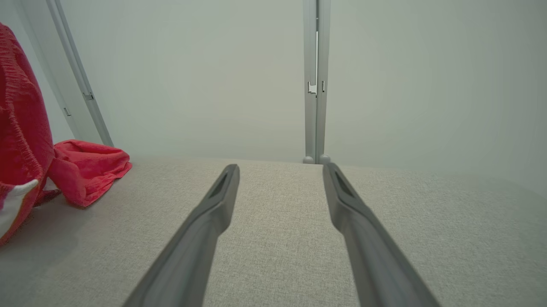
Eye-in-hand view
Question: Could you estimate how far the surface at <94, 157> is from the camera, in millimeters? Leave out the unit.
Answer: 412

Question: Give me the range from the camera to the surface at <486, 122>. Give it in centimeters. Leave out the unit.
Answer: 56.8

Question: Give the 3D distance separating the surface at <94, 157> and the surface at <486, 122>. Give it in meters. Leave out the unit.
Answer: 0.970

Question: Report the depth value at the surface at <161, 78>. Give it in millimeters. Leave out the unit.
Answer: 748

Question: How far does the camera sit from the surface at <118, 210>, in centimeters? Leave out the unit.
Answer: 33.4

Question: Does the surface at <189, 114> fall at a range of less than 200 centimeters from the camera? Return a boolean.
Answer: true

